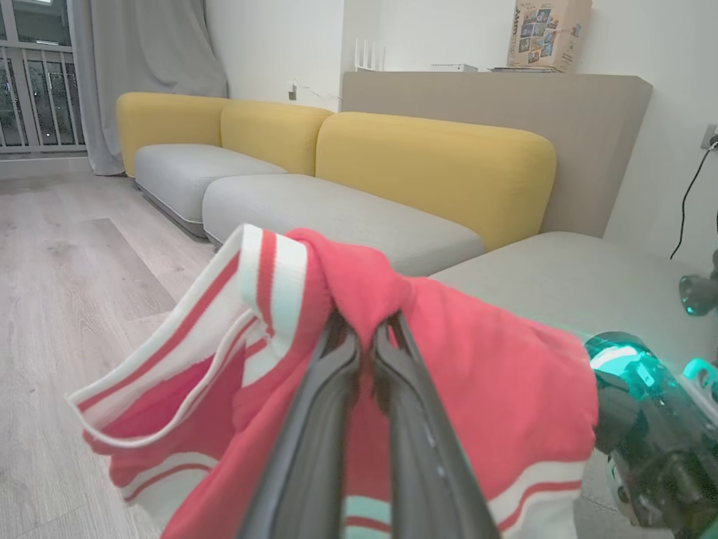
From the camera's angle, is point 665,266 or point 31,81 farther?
point 31,81

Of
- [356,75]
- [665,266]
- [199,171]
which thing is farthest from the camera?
[356,75]

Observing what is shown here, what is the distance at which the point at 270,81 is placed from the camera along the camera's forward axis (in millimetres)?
2619

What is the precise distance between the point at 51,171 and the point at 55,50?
3.028ft

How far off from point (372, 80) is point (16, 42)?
8.964 ft

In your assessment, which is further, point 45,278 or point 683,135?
point 45,278

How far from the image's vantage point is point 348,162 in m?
1.76

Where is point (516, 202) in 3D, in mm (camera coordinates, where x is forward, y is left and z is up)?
(1224, -538, 231)

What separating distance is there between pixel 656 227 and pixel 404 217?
988 millimetres

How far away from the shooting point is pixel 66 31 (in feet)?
9.01

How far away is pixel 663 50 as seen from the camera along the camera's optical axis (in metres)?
1.20

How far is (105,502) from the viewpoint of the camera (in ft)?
2.21

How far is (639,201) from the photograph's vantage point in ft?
4.43

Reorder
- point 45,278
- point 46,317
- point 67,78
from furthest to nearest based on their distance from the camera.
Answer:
point 67,78 > point 45,278 > point 46,317

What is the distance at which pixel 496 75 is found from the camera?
1.41 m

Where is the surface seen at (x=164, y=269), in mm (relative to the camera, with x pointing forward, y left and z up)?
(1538, 803, 3)

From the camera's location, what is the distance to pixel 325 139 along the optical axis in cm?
186.1

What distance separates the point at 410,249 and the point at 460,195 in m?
0.47

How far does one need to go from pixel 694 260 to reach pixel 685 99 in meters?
0.58

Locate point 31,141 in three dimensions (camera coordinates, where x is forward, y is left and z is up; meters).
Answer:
(2.806, 2.535, 0.987)

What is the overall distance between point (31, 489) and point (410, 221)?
109.0 cm

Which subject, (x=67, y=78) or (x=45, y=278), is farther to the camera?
(x=67, y=78)

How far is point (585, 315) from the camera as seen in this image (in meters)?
0.68
